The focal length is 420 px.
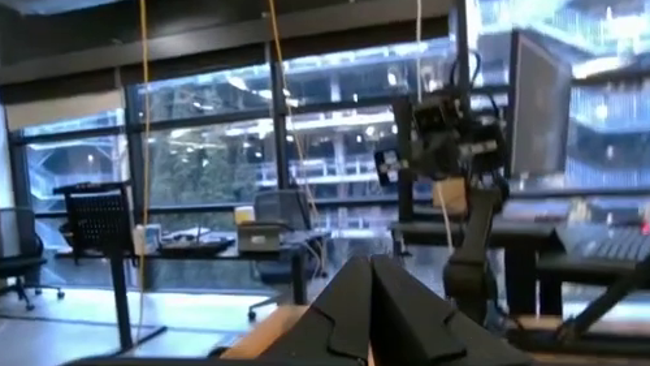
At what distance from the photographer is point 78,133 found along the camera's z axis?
3.993 meters

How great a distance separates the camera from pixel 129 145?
153.14 inches

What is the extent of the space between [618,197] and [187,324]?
3.282 metres

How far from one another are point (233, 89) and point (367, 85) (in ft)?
3.770

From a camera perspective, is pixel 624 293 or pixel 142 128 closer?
pixel 624 293

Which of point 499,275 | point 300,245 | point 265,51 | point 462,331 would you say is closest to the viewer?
point 462,331

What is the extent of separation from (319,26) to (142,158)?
6.621 feet

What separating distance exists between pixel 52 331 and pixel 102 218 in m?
1.666

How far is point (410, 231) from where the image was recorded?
4.250 ft

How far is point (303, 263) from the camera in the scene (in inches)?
96.14

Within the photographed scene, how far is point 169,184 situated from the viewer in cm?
396.1

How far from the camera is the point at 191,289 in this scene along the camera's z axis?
393.8 centimetres

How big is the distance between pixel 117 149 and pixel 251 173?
130.3cm

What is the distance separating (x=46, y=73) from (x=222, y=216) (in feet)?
6.943

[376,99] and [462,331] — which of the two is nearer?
[462,331]

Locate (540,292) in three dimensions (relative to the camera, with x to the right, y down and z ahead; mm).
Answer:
(562, 285, 1076)

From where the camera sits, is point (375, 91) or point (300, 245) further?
point (375, 91)

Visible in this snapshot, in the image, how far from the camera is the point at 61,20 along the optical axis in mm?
3837

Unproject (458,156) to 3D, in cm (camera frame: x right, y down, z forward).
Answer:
(19.1, -3.7, 60.4)

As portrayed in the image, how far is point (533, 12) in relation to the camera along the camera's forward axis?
2927 mm

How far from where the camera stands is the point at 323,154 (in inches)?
138.47

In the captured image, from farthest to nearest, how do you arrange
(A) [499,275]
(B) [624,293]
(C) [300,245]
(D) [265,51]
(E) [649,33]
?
(D) [265,51]
(E) [649,33]
(C) [300,245]
(A) [499,275]
(B) [624,293]

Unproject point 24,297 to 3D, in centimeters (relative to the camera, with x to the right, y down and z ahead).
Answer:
(-296.4, 112.7, 409.2)
